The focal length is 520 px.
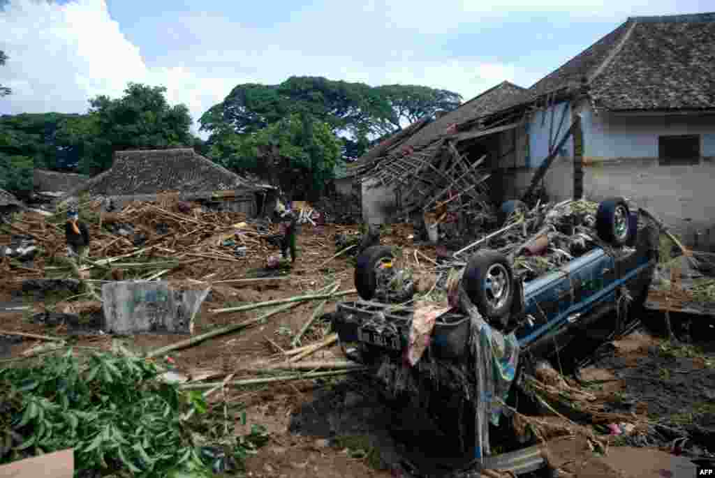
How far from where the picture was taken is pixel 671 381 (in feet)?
19.6

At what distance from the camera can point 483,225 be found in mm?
16297

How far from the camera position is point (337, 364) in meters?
6.20

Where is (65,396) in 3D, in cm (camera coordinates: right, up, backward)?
(-228, -123, -411)

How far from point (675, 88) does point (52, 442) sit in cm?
1458

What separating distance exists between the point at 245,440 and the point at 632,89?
12.6 m

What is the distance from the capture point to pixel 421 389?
4.62m

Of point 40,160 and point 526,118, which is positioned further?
point 40,160

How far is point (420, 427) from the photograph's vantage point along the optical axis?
16.2 feet

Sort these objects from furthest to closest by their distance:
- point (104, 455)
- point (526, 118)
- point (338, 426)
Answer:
point (526, 118), point (338, 426), point (104, 455)

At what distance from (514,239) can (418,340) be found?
9.67ft

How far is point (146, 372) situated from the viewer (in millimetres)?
4617

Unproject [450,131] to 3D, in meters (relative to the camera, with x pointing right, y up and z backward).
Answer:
(3.15, 3.66, -17.86)

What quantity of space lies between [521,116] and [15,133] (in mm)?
44982

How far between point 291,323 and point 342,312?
11.1ft

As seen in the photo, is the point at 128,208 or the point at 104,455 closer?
the point at 104,455

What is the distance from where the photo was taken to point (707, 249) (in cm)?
1302

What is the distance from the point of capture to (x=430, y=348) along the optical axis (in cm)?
439

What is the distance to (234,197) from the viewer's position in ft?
83.3

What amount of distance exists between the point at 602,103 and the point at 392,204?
1035 centimetres

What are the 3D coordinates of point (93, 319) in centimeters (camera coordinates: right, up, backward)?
(-452, -139, -898)

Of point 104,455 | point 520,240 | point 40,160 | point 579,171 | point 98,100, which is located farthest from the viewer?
point 40,160

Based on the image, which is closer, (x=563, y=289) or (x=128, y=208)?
(x=563, y=289)
